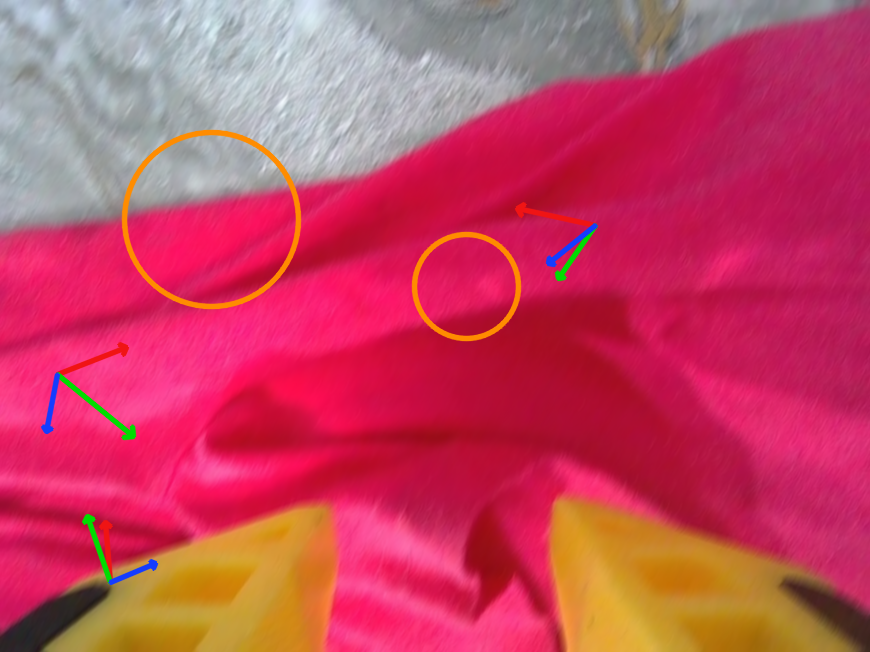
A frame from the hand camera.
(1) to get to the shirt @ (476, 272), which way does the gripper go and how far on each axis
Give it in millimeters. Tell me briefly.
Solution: Move 8 mm to the right, 34 mm up and 38 mm forward.
